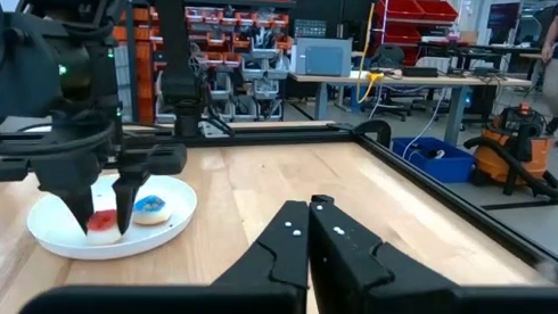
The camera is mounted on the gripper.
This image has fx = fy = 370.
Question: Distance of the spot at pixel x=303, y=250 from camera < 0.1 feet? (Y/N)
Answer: N

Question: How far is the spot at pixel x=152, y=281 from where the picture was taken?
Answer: Somewhere near 1.2 feet.

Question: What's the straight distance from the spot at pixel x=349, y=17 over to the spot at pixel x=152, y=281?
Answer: Approximately 10.9 feet.

